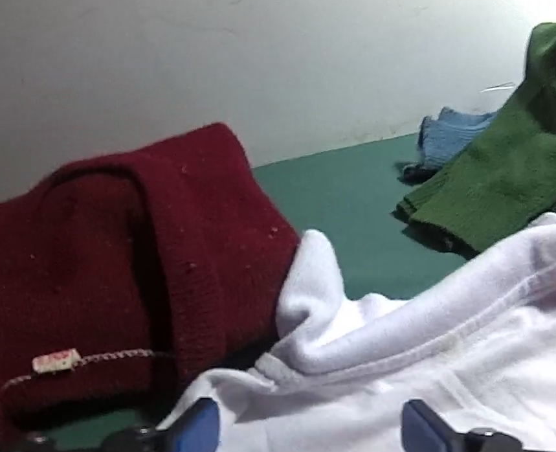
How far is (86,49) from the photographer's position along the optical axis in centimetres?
34.0

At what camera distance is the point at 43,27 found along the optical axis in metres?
0.320

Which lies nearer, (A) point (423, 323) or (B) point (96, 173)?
(A) point (423, 323)

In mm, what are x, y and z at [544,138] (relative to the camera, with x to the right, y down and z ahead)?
(186, -67, 301)

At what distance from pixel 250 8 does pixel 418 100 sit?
0.181m

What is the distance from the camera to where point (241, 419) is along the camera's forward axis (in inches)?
7.62

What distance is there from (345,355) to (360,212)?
0.167m

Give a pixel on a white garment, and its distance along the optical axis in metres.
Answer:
(495, 379), 0.193 metres

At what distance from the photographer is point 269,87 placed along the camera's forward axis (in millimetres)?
396

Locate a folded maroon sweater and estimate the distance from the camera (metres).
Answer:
[74, 282], 0.238 metres

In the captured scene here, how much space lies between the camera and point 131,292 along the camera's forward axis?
0.235 meters

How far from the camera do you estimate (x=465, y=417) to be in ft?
0.602

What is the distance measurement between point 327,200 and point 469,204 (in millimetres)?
108

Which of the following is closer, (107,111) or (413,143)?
(107,111)

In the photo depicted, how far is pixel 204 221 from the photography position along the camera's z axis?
0.811 feet

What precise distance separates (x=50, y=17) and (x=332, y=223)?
0.270m

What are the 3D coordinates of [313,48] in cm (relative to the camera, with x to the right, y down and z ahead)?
(2.8, -15.1, 38.9)

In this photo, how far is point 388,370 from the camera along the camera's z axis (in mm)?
196
